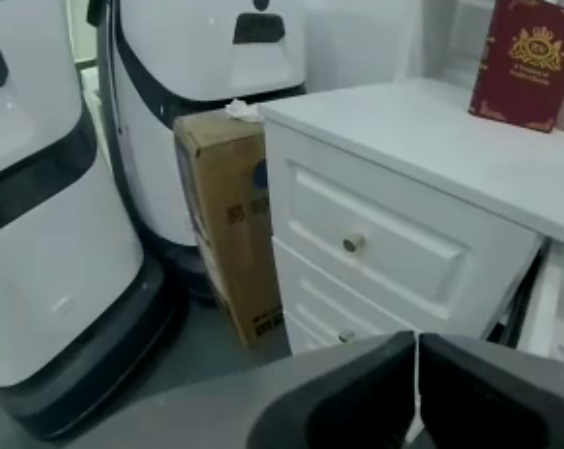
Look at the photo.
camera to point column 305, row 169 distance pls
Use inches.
16.2in
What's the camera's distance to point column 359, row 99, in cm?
45.7cm
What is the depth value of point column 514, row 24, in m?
0.294m
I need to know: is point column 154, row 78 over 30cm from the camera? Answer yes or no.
yes
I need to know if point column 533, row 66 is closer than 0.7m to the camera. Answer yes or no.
yes
